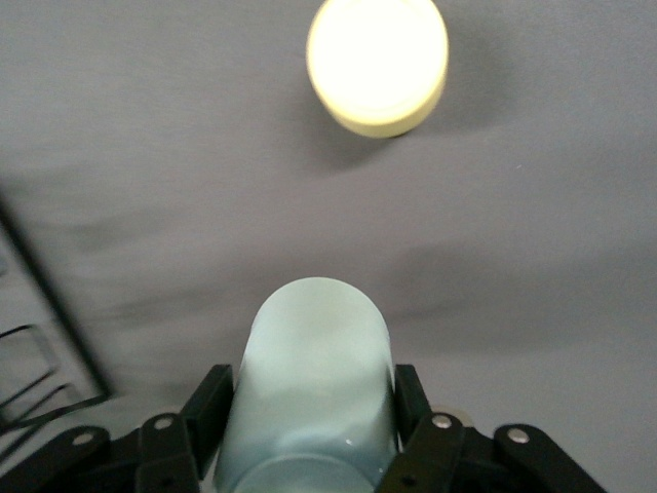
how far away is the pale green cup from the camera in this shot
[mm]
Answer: 125 mm.
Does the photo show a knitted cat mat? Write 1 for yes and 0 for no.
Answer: 0
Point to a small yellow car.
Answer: I don't see a small yellow car.
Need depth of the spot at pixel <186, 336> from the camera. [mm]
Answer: 311 mm.
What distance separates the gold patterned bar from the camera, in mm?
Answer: No gold patterned bar in view, so I can't say.
